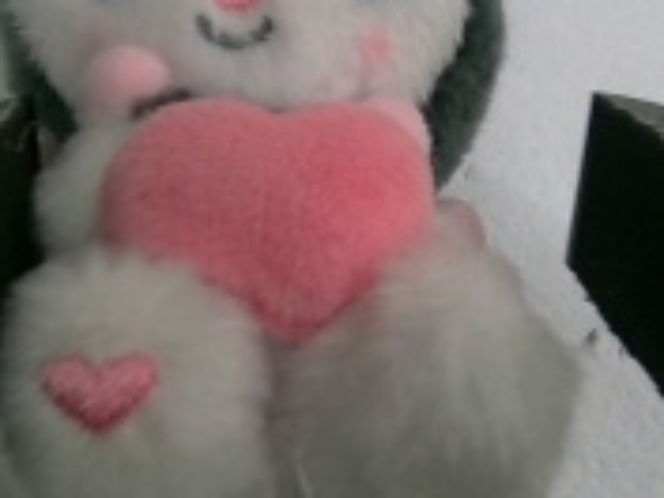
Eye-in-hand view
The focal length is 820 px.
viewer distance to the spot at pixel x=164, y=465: 2.7in
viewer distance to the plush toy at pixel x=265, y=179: 3.0in
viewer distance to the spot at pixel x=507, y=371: 2.9in
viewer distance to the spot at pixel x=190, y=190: 3.0in
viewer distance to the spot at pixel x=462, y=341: 2.9in
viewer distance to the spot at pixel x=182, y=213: 3.0in
